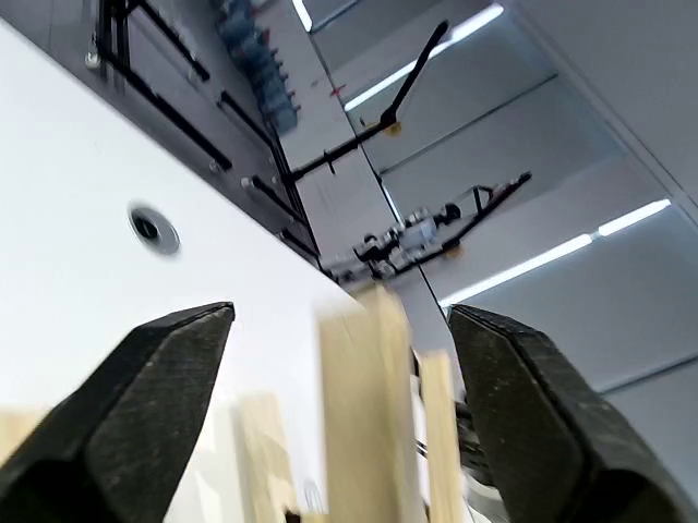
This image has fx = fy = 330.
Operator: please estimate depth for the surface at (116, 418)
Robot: 5.3 cm
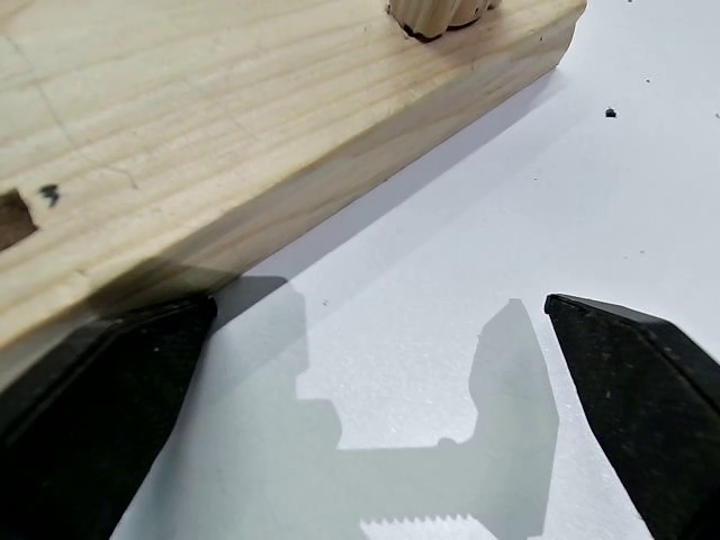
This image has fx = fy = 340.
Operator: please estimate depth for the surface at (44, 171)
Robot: 7.6 cm
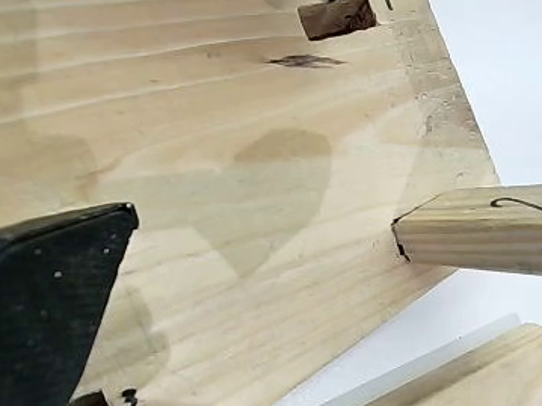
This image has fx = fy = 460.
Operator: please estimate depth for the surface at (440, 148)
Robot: 18.8 cm
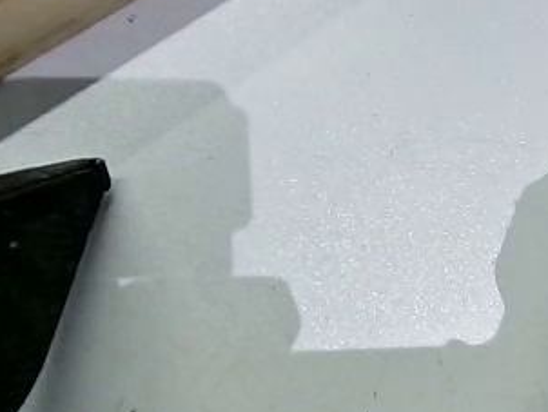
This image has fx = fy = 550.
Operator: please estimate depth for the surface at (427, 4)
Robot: 11.5 cm
